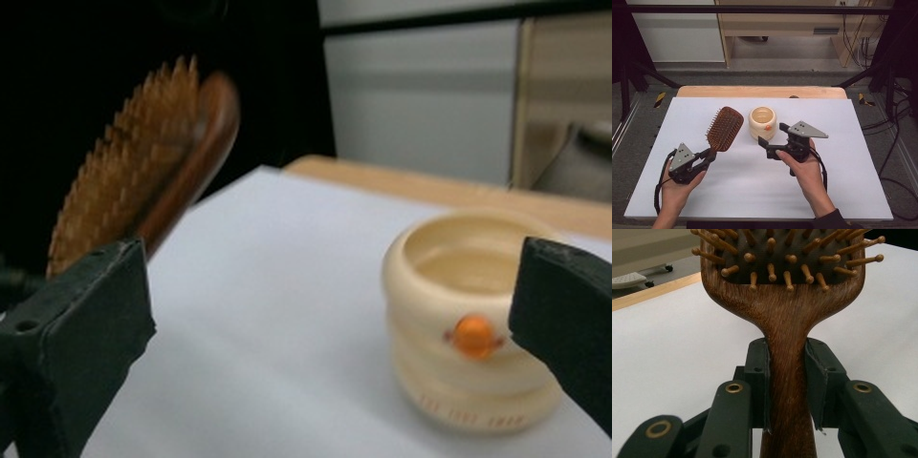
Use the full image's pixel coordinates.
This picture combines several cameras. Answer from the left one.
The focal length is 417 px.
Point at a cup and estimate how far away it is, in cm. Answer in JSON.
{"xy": [465, 323], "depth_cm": 19.1}
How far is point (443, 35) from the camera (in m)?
1.34
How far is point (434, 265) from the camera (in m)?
0.26
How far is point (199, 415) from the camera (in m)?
0.29
